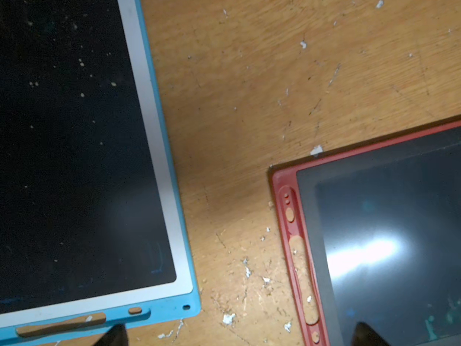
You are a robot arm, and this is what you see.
**Is the blue-framed tablet seen at (25, 214) positioned on the right or on the left of the red tablet seen at (432, 222), as seen in the image?
[a] left
[b] right**
a

**which vertical way in the frame should the gripper move to stay clear of the blue-framed tablet seen at (25, 214)?
[a] up
[b] down**
b

